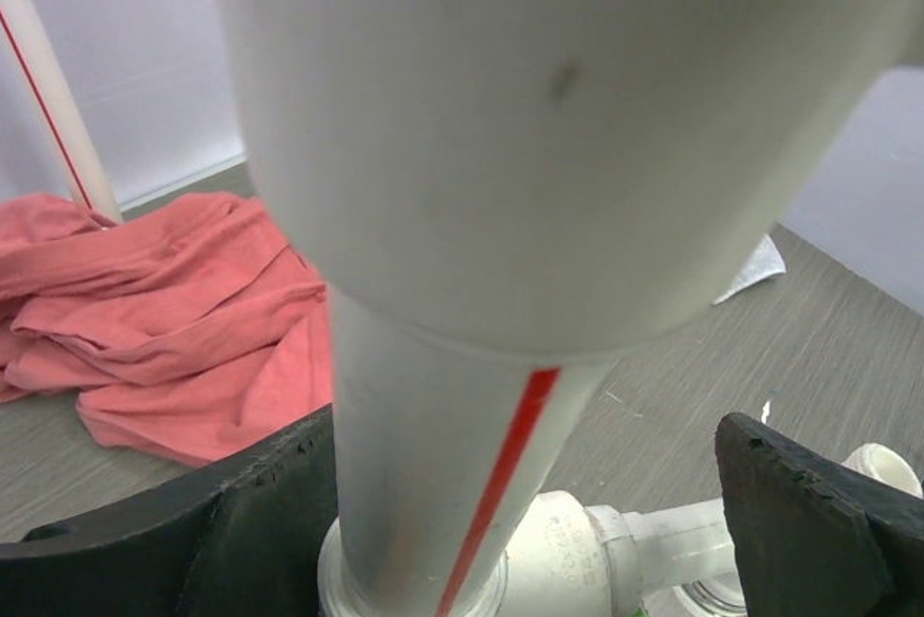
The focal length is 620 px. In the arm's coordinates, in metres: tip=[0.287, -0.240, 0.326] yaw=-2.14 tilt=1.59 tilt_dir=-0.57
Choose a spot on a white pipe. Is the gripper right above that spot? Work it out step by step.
White pipe: pixel (29, 46)
Going straight down, the gripper lands: below the picture
Gap right in the picture ≈ -0.279 m
Gap up in the picture ≈ 0.276 m
Picture right, in the arm's axes = (cos(yaw), sin(yaw)) = (cos(-2.14), sin(-2.14)) = (-0.539, -0.842)
Picture up, in the arm's axes = (-sin(yaw), cos(yaw)) = (0.842, -0.539)
Move = gap right × picture right + gap up × picture up = -0.279 × (-0.539, -0.842) + 0.276 × (0.842, -0.539) = (0.383, 0.086) m
Target = tip + move = (0.287, -0.240) + (0.383, 0.086) = (0.670, -0.154) m
Length of the move = √(0.383² + 0.086²) = 0.393 m
Lined up (within 0.02 m)? 0.393 ≥ 0.02, so no
